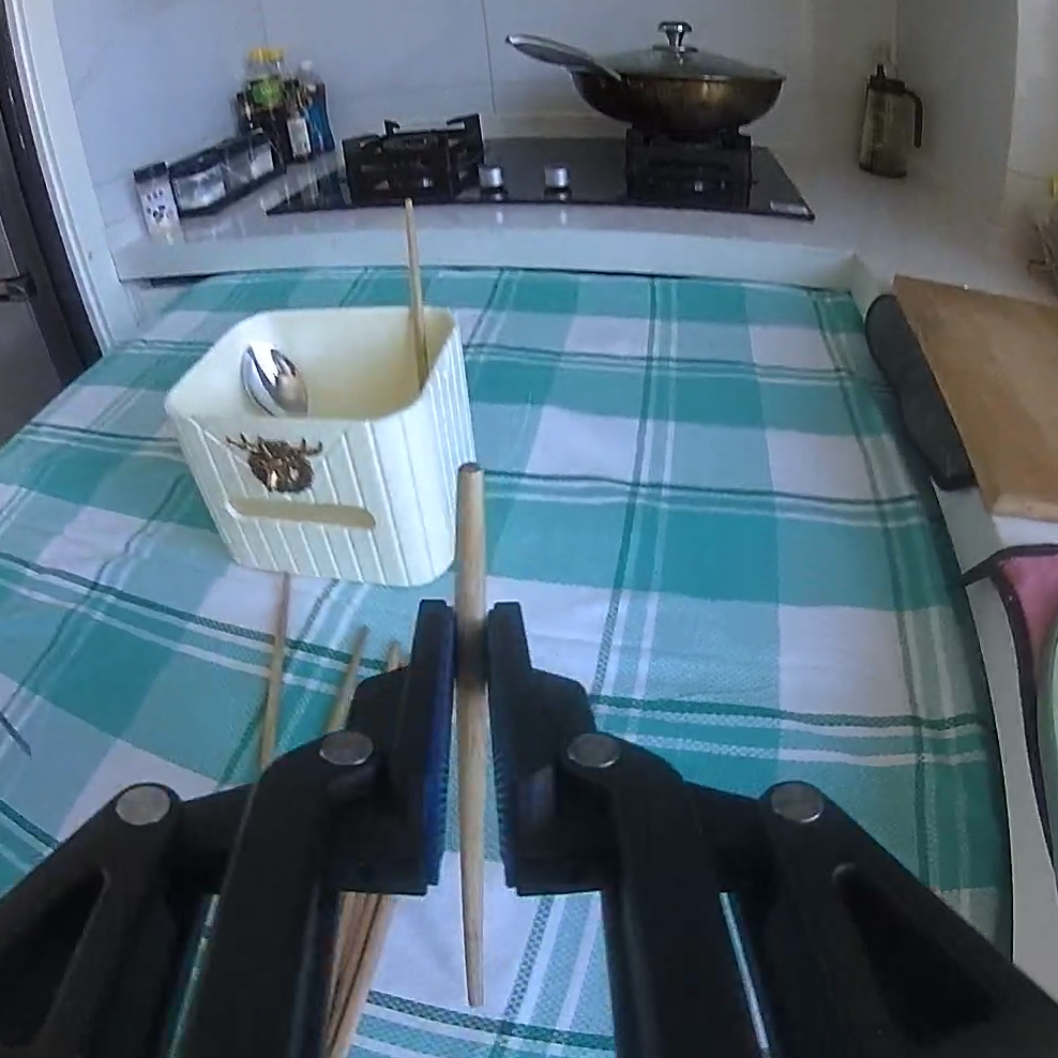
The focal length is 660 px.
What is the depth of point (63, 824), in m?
0.27
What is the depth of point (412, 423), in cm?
32.8
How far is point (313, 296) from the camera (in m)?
0.75
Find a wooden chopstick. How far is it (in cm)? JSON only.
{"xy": [467, 537], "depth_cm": 13.3}
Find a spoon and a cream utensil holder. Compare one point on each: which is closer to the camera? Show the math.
Spoon: at (271, 377), depth ≈ 43.8 cm
Cream utensil holder: at (348, 488), depth ≈ 34.7 cm
Depths: 34.7 < 43.8
Closer to the camera: cream utensil holder
